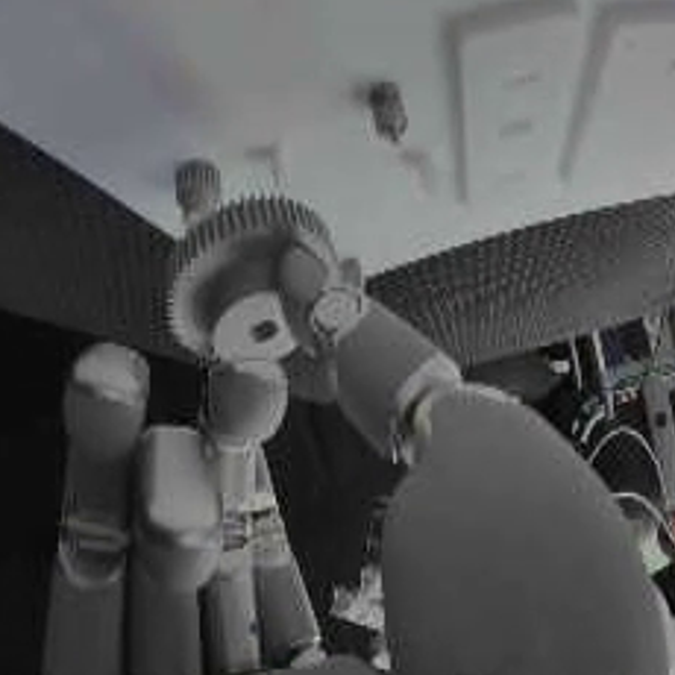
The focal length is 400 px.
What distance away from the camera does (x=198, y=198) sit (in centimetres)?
17.0

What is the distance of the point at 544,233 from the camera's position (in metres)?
0.297

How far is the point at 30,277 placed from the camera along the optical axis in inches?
8.01

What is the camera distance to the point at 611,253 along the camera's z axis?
340 millimetres

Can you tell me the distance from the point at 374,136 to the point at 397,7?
6.1cm

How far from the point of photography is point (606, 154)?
0.203 m

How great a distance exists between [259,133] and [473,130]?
0.329 feet

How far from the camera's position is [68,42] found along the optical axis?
0.338 ft

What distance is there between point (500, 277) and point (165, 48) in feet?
1.079

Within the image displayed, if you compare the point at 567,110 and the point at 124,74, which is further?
the point at 567,110

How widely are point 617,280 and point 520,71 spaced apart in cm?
36.5

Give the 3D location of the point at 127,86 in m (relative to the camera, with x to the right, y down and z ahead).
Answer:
(-0.076, -0.078, 0.127)

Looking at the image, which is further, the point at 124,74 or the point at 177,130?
the point at 177,130

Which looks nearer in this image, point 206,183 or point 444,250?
point 206,183

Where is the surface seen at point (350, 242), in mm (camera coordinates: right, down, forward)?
(9, -52, 269)

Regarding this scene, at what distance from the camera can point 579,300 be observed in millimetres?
465

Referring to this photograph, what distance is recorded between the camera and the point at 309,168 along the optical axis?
0.197m

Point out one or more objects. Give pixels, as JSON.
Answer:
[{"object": "gear", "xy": [253, 265]}]
